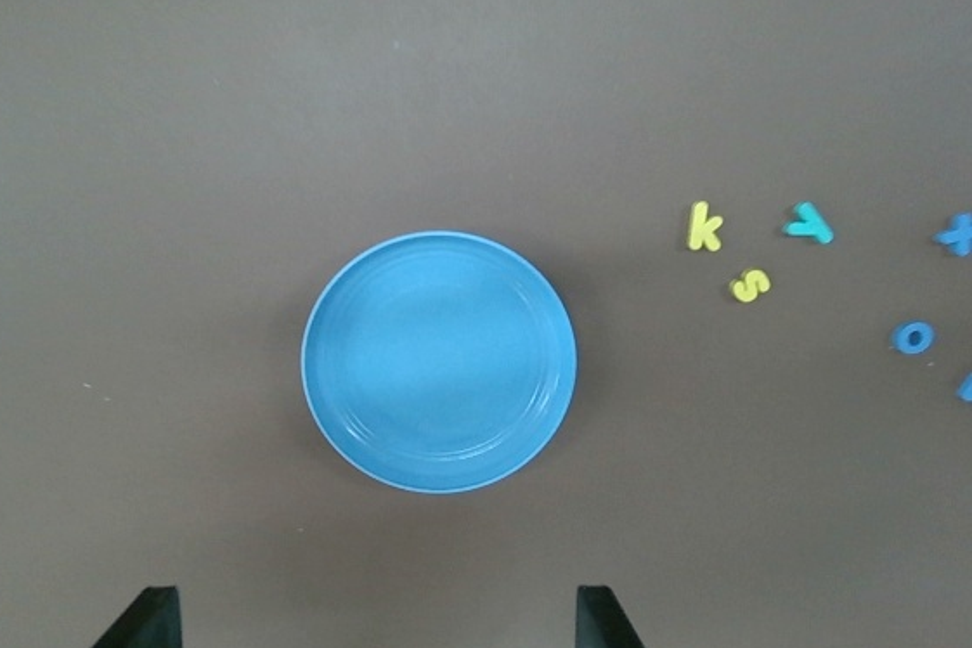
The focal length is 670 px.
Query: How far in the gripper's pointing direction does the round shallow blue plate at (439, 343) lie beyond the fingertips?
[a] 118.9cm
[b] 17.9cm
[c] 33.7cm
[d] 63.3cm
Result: c
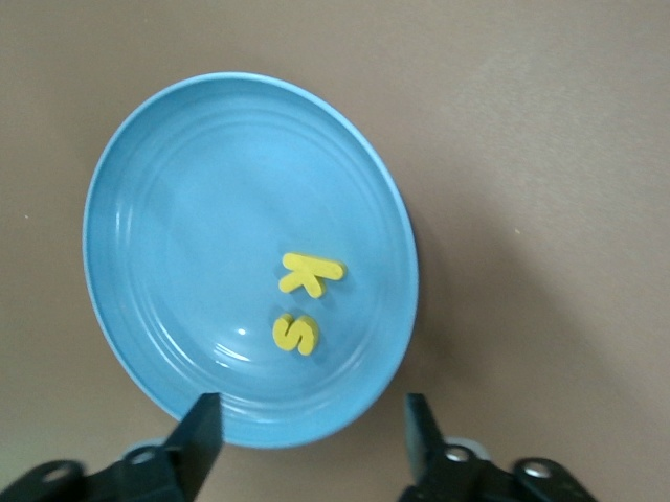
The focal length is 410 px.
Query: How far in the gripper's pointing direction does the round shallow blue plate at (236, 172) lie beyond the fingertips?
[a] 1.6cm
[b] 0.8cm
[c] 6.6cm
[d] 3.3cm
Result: c
